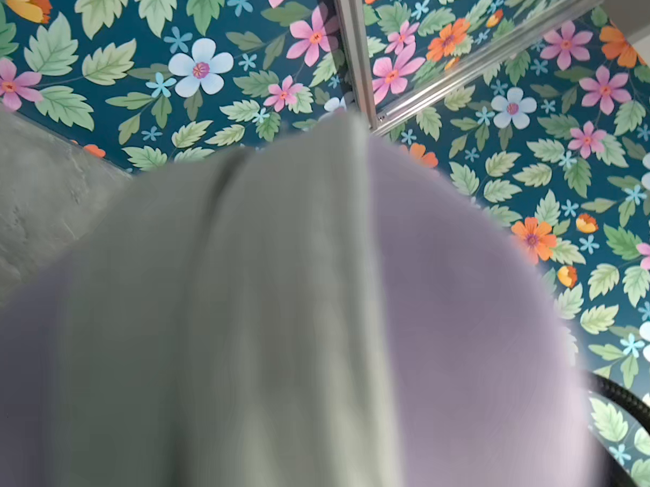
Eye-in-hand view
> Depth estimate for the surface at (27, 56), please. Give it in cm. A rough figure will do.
38 cm
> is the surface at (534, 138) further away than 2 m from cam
no
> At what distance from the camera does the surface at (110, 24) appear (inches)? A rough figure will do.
16 in
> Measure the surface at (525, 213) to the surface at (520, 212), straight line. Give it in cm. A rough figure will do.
1 cm
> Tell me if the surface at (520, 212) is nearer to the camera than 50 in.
yes
